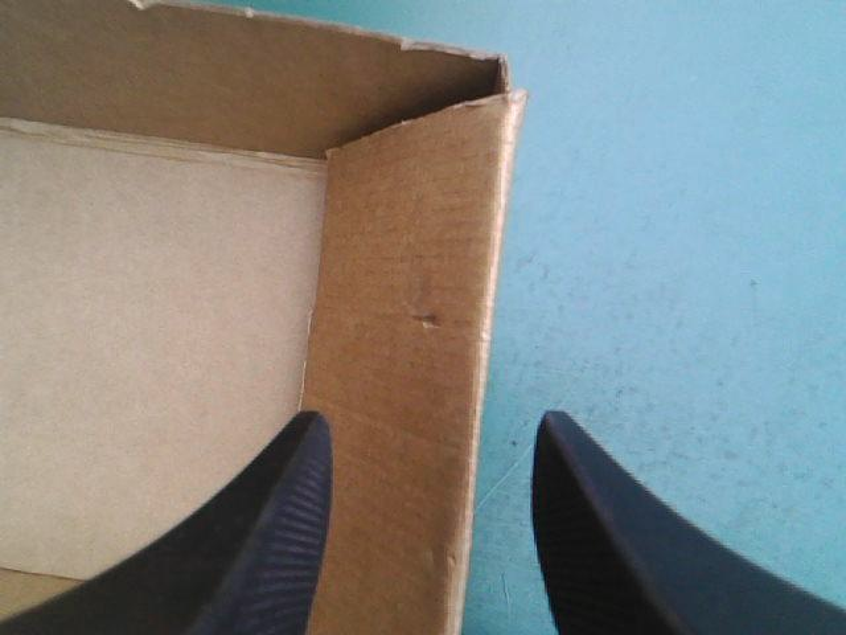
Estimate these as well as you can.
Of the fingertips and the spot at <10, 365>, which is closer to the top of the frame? the spot at <10, 365>
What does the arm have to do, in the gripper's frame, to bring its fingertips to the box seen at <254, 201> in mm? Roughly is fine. left 71 mm, up 11 mm, forward 160 mm
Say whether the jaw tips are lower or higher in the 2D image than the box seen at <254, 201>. lower
